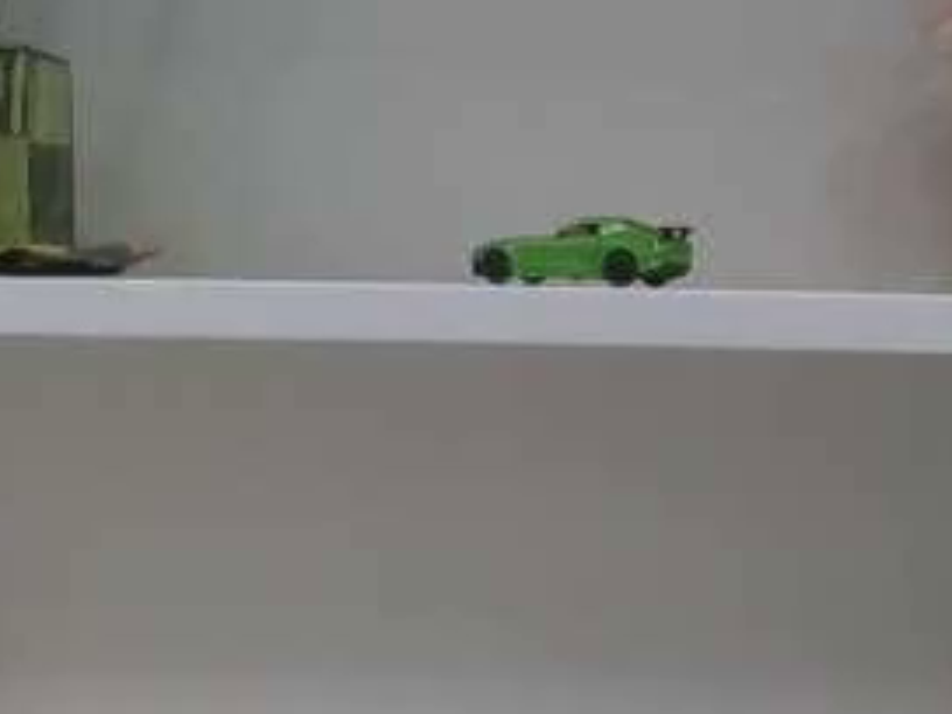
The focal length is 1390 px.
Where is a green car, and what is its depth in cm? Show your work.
Position in the image: (617, 250)
Opposite edges: (474, 253), (691, 253)
Apparent size = 691 - 474 = 217 px
Actual size ≈ 8.0 cm
Depth = focal length × actual size / apparent size = 1390 × 8.0 / 217 = 51.2 cm
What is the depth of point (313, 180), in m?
0.669
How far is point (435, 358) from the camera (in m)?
0.684
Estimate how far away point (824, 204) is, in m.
0.668
